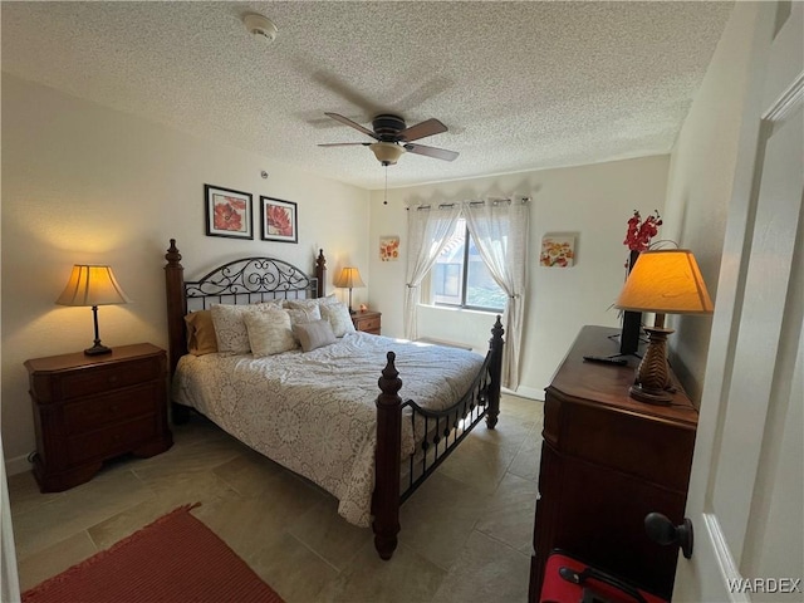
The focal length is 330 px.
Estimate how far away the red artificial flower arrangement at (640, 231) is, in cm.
171.6
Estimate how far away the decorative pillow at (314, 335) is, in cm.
292.8
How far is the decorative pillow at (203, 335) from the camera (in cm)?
277.3
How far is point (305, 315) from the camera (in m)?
3.15
